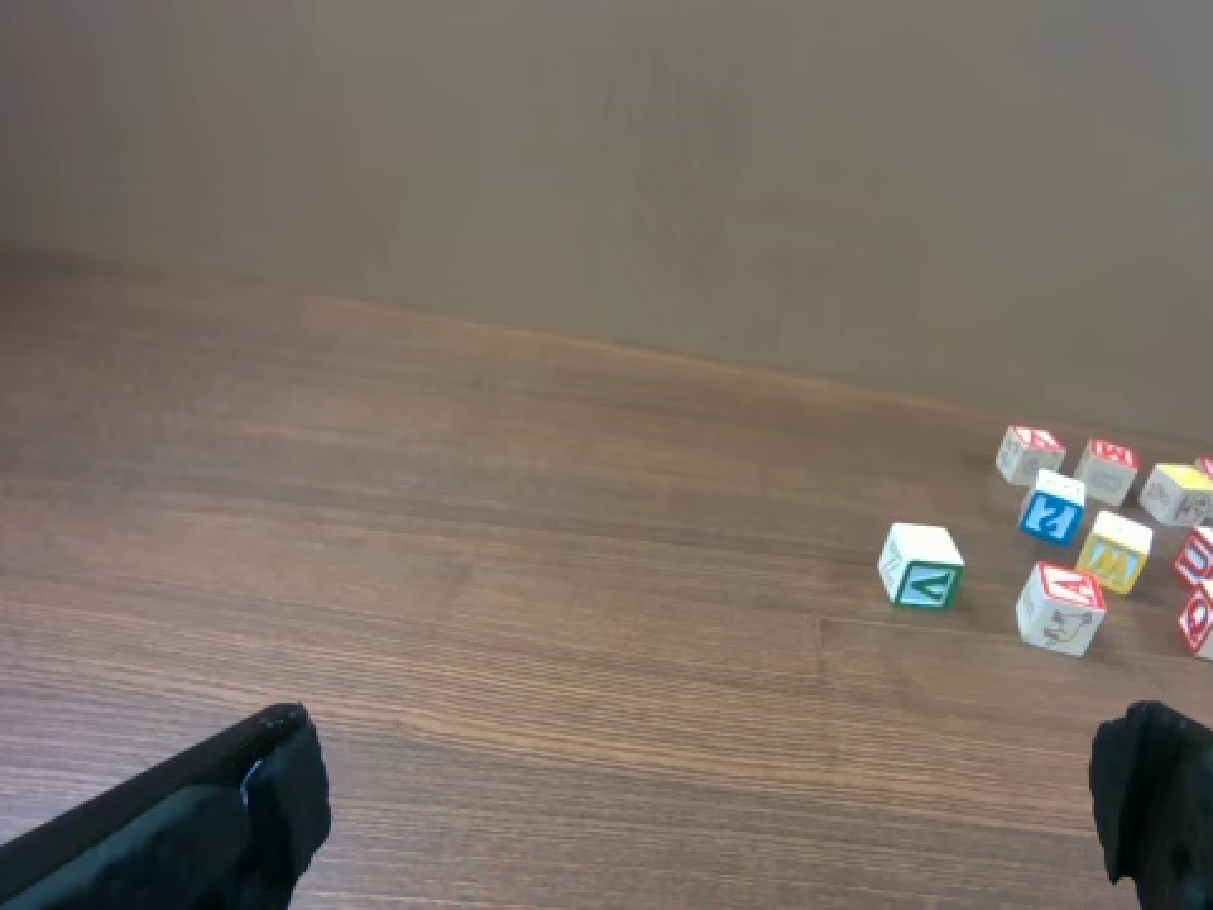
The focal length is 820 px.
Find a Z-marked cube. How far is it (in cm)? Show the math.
Pixel: (918, 564)
Opposite edges: (880, 563), (961, 568)
Apparent size = sqrt((961 - 880)**2 + (568 - 563)**2) = 81 px
Real size ~ 3.9 cm
Depth = focal length * real size / apparent size = 820 * 3.9 / 81 = 39.5 cm
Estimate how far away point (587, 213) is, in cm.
57.3
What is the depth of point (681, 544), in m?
0.414
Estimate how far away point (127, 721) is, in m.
0.272
